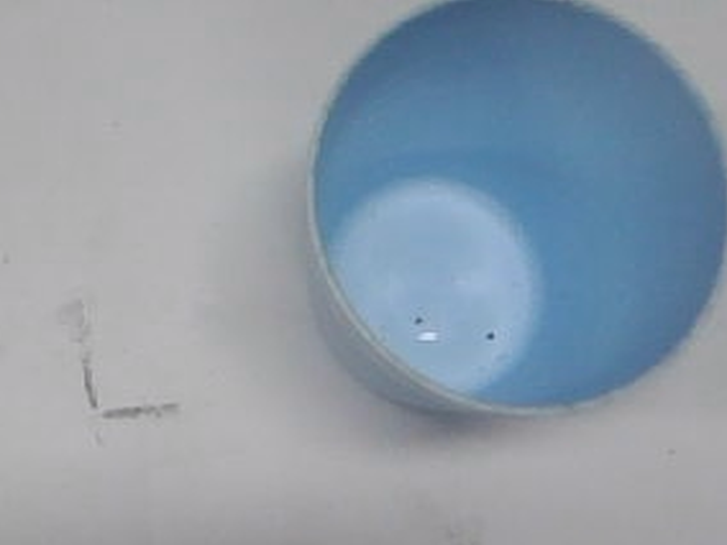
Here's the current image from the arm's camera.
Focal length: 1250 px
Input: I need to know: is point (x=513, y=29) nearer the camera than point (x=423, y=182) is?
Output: Yes
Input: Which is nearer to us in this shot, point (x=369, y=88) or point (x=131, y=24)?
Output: Point (x=369, y=88)
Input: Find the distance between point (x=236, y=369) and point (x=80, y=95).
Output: About 7.6 centimetres
